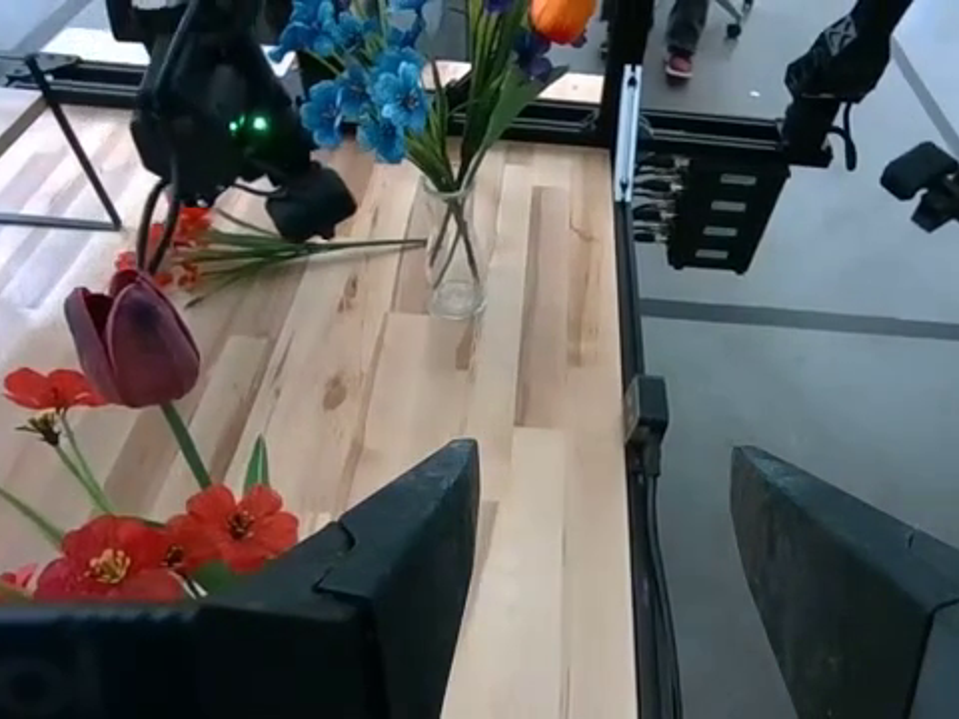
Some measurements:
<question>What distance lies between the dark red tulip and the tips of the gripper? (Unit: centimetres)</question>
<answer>18.3</answer>
